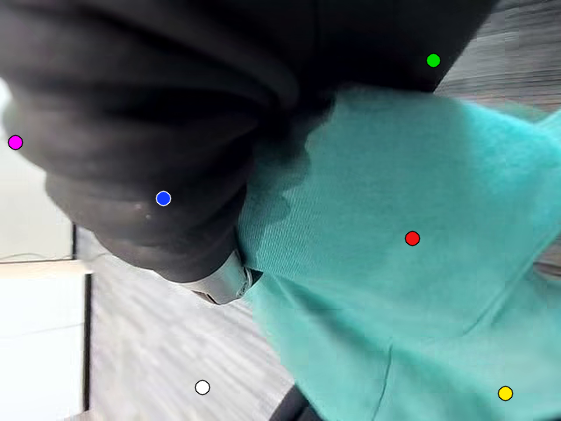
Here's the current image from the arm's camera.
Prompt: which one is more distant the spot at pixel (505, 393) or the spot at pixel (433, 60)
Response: spot at pixel (505, 393)

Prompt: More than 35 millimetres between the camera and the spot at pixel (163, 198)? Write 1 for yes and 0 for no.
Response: 1

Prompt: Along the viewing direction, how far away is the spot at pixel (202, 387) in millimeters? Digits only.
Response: 1002

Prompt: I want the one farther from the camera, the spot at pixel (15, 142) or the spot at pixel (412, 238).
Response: spot at pixel (412, 238)

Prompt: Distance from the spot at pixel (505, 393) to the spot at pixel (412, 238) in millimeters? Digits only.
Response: 90

